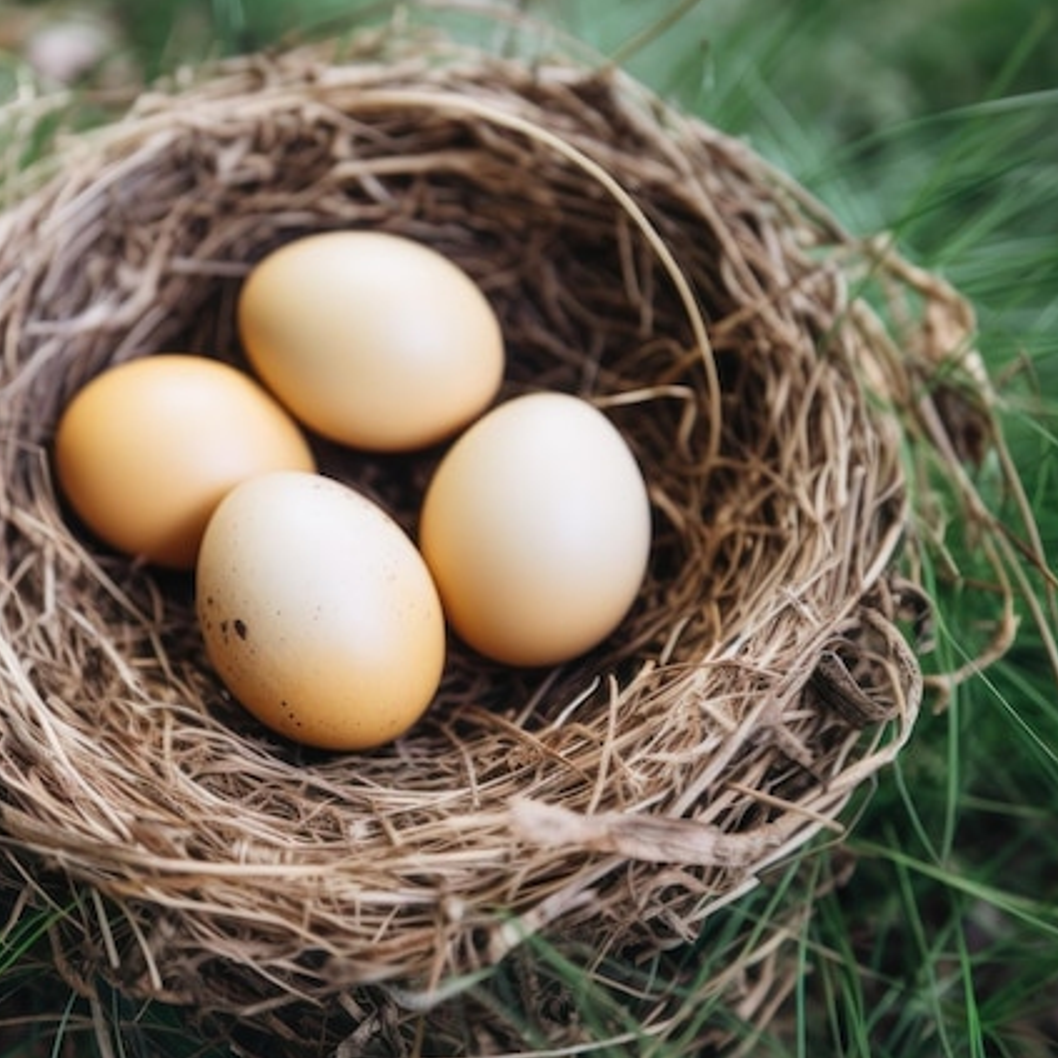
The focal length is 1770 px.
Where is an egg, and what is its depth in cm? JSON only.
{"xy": [318, 611], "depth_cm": 32.8}
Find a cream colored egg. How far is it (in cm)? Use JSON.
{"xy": [536, 531], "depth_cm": 33.9}
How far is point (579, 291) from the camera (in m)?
0.390
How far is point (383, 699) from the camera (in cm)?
33.2
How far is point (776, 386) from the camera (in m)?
0.350
